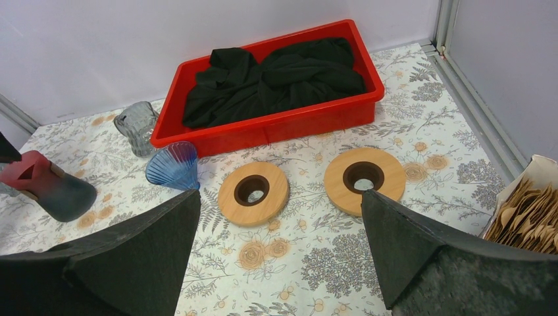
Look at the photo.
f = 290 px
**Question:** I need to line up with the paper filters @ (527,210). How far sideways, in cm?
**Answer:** 22.4 cm to the right.

